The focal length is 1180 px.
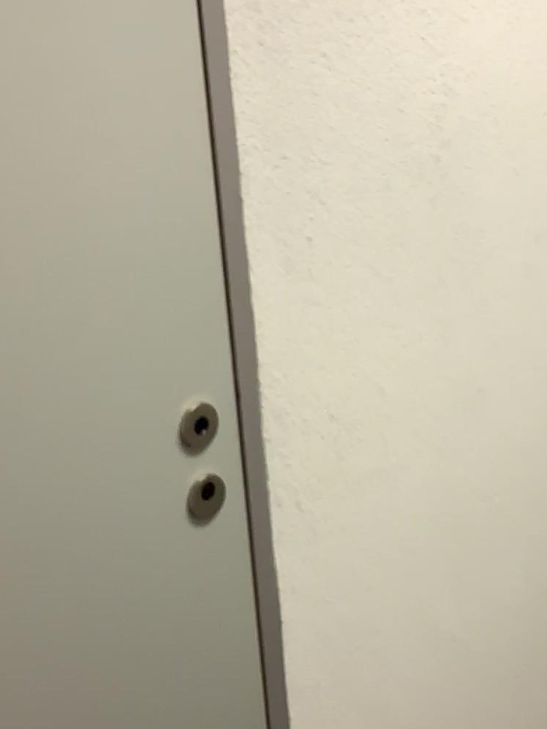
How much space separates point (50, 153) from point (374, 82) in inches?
18.3

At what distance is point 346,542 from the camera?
1.51 m

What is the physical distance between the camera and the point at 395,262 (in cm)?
149

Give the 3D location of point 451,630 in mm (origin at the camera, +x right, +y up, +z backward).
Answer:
(260, -389, -1710)

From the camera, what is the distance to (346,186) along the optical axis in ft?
4.60

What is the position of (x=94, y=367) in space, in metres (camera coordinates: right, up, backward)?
(-0.18, 0.00, -1.18)

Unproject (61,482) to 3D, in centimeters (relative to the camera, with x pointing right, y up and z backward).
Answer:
(-21, -12, -117)

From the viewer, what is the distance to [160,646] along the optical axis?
1298mm

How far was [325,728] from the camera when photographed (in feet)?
5.05

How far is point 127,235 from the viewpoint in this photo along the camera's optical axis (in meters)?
1.19

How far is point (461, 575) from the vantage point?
1.71 meters

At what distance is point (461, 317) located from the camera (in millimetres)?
1607

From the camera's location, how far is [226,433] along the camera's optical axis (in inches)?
52.2
